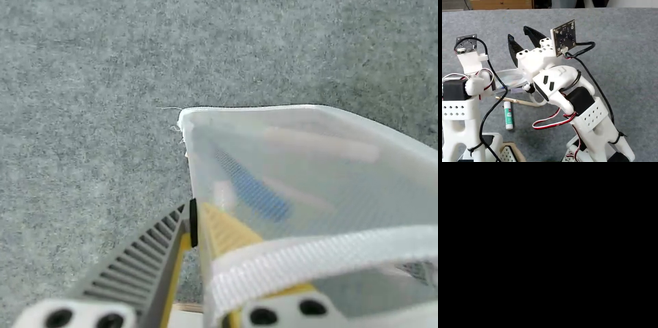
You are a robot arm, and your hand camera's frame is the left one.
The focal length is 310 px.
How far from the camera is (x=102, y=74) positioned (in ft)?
0.851

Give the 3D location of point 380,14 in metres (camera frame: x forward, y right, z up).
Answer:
(0.272, 0.147, 0.128)

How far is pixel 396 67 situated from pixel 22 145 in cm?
32.6

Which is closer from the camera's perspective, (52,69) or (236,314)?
(236,314)

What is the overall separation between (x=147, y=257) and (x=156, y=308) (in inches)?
0.50

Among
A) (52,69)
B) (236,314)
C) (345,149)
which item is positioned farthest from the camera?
(52,69)

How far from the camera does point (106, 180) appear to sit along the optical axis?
263mm

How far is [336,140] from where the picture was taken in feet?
0.669

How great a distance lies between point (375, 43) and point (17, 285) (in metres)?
0.369

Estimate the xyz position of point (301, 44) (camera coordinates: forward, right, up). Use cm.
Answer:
(26.9, 7.8, 10.0)

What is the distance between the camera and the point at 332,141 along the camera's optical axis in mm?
204

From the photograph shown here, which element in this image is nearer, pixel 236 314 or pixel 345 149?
pixel 236 314

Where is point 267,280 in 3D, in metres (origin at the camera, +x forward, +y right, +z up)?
(0.063, 0.011, -0.024)

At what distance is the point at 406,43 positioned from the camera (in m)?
0.274

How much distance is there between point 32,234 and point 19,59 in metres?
0.144

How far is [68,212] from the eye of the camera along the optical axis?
0.263 metres

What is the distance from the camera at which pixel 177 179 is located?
0.876 feet

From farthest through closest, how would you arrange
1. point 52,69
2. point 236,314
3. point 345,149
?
point 52,69 > point 345,149 > point 236,314

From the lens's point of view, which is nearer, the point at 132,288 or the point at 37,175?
the point at 132,288

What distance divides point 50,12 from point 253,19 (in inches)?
6.62

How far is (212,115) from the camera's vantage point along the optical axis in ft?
0.791

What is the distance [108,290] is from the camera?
0.063 meters

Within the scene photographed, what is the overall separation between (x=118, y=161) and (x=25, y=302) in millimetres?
141
